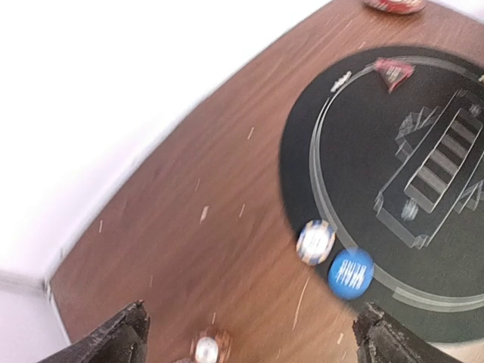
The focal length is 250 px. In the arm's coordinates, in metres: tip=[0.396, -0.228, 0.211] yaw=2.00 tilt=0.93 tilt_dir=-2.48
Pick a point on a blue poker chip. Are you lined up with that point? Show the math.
Blue poker chip: pixel (350, 275)
Where the gripper would land if lowered vertically: (303, 312)
Error right in the image: about 0.056 m
Error up in the image: about 0.037 m
Image right, in the arm's axes = (cos(yaw), sin(yaw)) = (cos(2.00), sin(2.00)) = (-0.416, 0.909)
Image up, in the arm's axes = (-sin(yaw), cos(yaw)) = (-0.909, -0.416)
Move = error right * image right + error up * image up = 0.056 * (-0.416, 0.909) + 0.037 * (-0.909, -0.416) = (-0.057, 0.036) m
New position = tip + move = (0.396, -0.228) + (-0.057, 0.036) = (0.339, -0.192) m
Length of the move = sqrt((-0.057)^2 + 0.036^2) = 0.067 m
Lined up (within 0.02 m)? 0.067 >= 0.02, so no
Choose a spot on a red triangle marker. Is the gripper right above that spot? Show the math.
Red triangle marker: pixel (394, 71)
Where the gripper would land if lowered vertically: (303, 312)
Error right in the image: about 0.193 m
Error up in the image: about 0.335 m
Image right, in the arm's axes = (cos(yaw), sin(yaw)) = (cos(2.00), sin(2.00)) = (-0.416, 0.909)
Image up, in the arm's axes = (-sin(yaw), cos(yaw)) = (-0.909, -0.416)
Move = error right * image right + error up * image up = 0.193 * (-0.416, 0.909) + 0.335 * (-0.909, -0.416) = (-0.385, 0.036) m
New position = tip + move = (0.396, -0.228) + (-0.385, 0.036) = (0.011, -0.192) m
Length of the move = sqrt((-0.385)^2 + 0.036^2) = 0.387 m
Lined up (within 0.02 m)? 0.387 >= 0.02, so no
